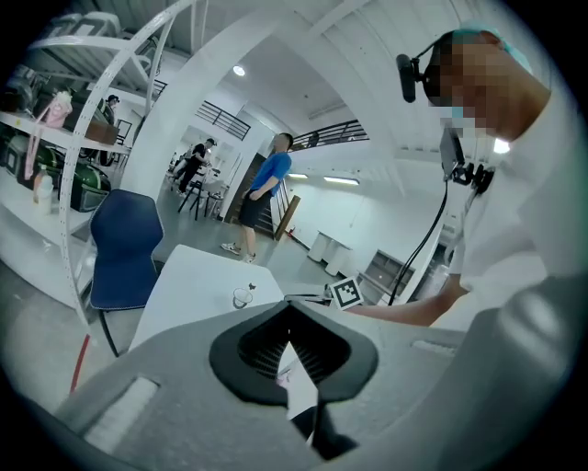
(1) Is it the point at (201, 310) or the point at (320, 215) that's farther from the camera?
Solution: point at (320, 215)
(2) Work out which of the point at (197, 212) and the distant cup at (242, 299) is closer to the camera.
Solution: distant cup at (242, 299)
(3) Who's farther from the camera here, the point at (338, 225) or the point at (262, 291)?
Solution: point at (338, 225)
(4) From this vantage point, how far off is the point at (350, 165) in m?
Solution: 3.05
